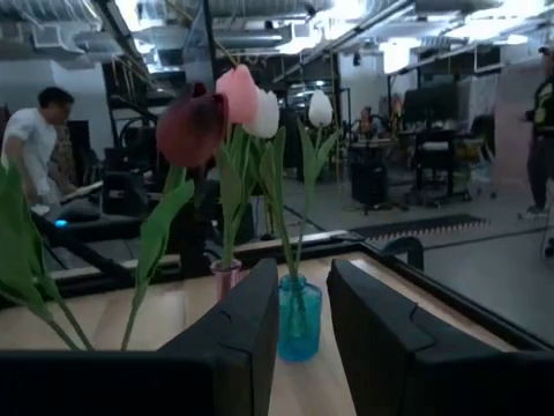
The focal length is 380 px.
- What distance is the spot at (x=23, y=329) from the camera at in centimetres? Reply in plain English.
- 57.8 centimeters from the camera.
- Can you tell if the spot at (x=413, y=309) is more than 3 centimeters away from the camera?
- Yes
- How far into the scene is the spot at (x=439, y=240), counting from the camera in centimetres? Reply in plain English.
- Looks like 330.9 centimeters.
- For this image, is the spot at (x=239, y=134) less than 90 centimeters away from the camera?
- Yes
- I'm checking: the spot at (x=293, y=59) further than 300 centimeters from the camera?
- Yes
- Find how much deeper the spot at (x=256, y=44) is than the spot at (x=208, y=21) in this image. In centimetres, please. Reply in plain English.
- Something like 410.3 centimeters.
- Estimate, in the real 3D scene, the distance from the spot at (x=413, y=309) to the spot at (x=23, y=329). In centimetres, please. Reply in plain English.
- About 68.3 centimeters, straight-line.
